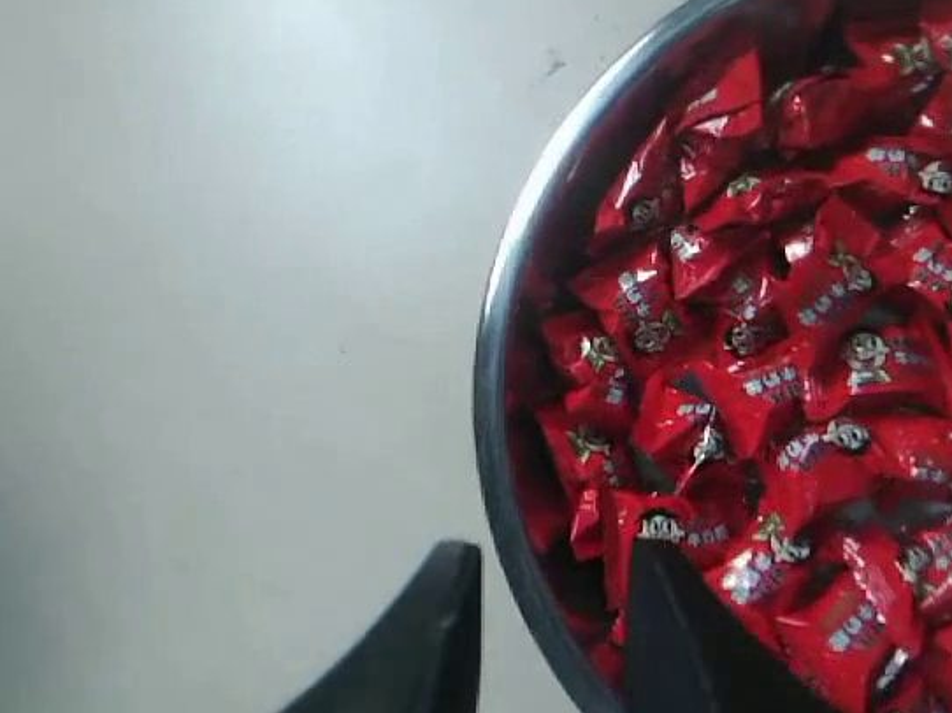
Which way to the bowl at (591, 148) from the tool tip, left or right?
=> right
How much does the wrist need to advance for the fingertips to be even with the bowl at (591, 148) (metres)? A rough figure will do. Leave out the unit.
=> 0.14
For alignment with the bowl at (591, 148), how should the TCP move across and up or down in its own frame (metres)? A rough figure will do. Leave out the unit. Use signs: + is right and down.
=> [0.01, -0.05]
